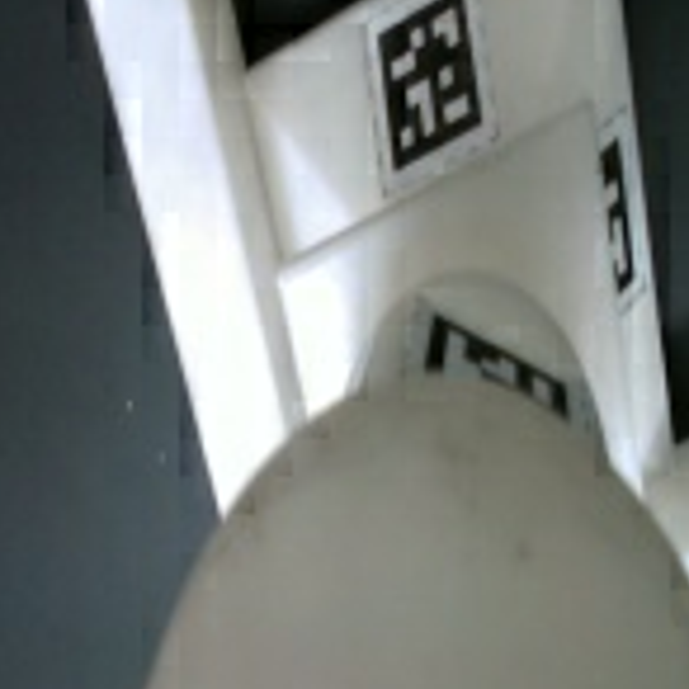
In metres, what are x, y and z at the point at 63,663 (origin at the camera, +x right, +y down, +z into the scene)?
(-0.087, 0.055, 0.233)

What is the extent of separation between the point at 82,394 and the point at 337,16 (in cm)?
9.4

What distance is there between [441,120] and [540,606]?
0.105 m

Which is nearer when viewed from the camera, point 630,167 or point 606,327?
point 606,327

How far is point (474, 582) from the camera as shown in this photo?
0.215 ft

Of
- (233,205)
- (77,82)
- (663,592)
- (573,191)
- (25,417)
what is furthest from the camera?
(25,417)

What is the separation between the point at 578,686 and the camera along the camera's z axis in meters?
0.064

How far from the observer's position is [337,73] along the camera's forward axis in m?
0.174

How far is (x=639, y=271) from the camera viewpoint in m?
0.174

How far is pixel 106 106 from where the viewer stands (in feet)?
0.638

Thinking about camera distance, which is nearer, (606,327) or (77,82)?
(606,327)

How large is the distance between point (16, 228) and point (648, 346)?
164mm

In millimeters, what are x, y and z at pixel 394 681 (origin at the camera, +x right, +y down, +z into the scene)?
(4, 16, 62)

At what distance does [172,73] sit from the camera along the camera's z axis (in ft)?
0.520

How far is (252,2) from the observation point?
0.604ft

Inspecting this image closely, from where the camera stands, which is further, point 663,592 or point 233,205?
point 233,205

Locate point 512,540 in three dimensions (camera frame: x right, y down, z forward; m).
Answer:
(0.015, 0.010, 0.068)

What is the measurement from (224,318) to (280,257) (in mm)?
20

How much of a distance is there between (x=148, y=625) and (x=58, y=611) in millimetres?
28

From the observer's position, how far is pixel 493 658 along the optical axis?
0.209 ft

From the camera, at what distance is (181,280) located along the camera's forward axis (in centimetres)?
16.8

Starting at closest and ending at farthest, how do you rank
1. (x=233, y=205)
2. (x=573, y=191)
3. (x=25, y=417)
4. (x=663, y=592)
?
(x=663, y=592) < (x=573, y=191) < (x=233, y=205) < (x=25, y=417)

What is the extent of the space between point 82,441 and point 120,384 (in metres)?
0.016
